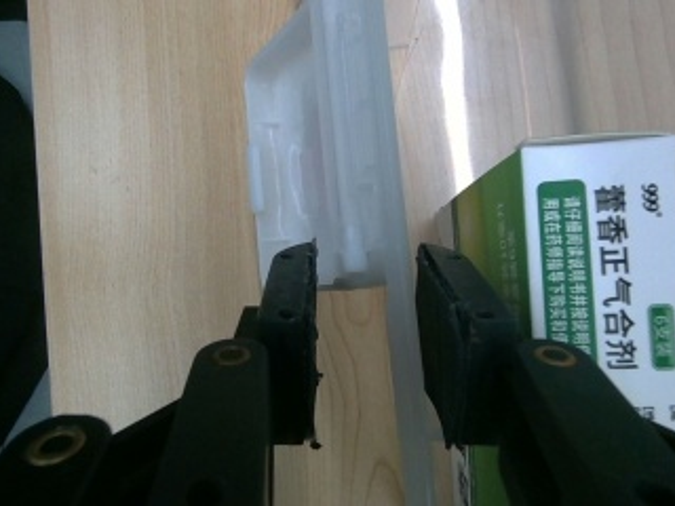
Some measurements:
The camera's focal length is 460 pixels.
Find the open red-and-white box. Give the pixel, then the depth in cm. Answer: not found
Give a pixel on a green-and-white medicine box, and its distance along the optical axis in cm. Answer: x=610, y=285, 8.4 cm
